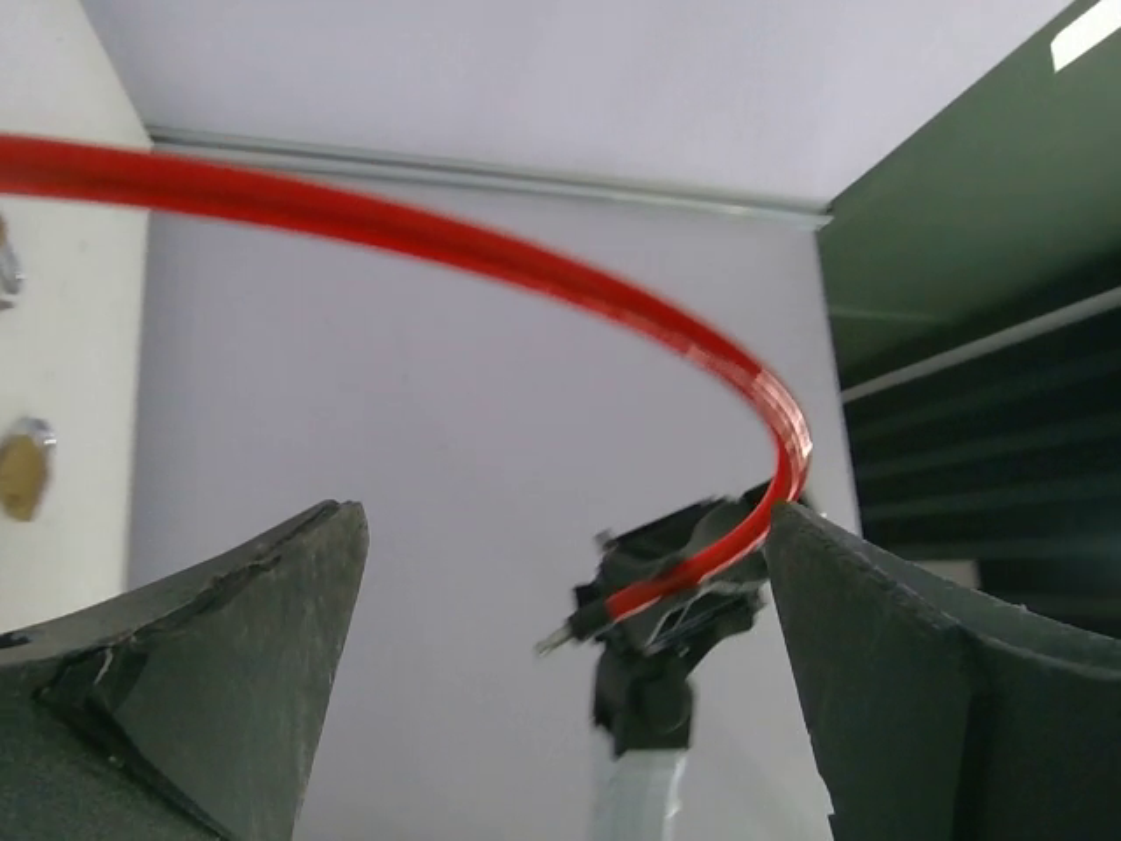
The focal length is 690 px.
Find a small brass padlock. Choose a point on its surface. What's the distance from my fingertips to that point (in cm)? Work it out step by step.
Where the fingertips would meet: pixel (561, 510), depth: about 14.9 cm
Small brass padlock: pixel (28, 445), depth: about 46.8 cm
Ahead = object depth - fingertip depth = 46.8 - 14.9 = 31.9 cm
Right of the fingertips: about -36.7 cm
Down from the fingertips: about -0.5 cm
Straight-line distance = sqrt(ahead^2 + right^2 + down^2) = sqrt(31.9^2 + (-36.7)^2 + (-0.5)^2) = 48.6 cm
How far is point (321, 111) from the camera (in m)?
0.79
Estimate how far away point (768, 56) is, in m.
0.75
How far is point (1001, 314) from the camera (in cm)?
256.2
